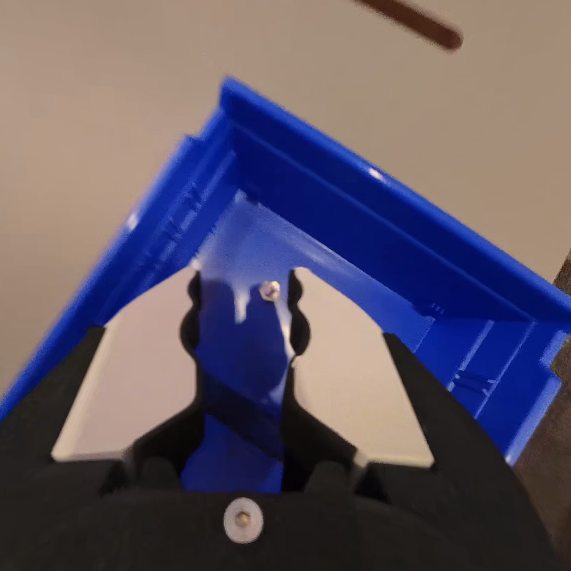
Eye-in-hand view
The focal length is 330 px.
Is point (511, 435) more distant from the camera than 3 inches? Return a boolean.
true
camera to point (339, 380) distance pls
It's roughly 3.1 inches from the lens.
Which has the lower depth value, point (314, 290) or point (435, 344)?
Closer: point (314, 290)
What is the true 3D distance from point (121, 469) to point (314, 290)?
approx 3.0 inches
Where along the depth axis is point (121, 469), counting from the camera?
About 2.3 inches.
